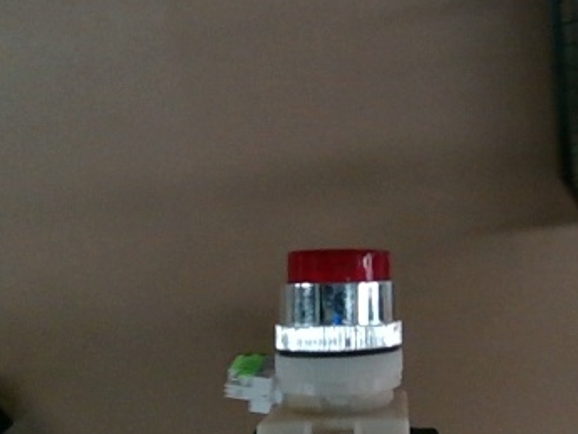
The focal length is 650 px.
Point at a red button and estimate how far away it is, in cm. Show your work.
Location: (312, 263)
Opposite edges: (289, 266), (389, 266)
Size in pixels = 389 - 289 = 100 px
Physical size ≈ 2.1 cm
Distance from the camera = focal length · physical size / size in pixels = 650 · 2.1 / 100 = 13.7 cm
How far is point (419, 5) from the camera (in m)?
0.430
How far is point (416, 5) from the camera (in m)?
0.430
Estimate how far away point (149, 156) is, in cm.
48.4
